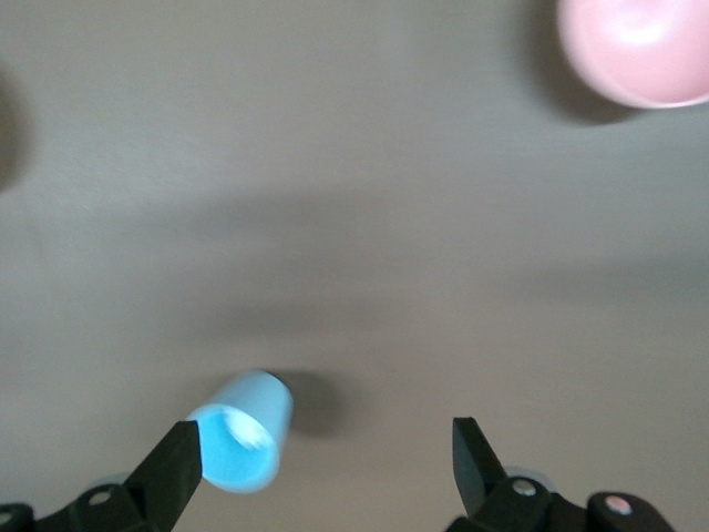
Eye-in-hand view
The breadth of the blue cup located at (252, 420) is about 80 mm.
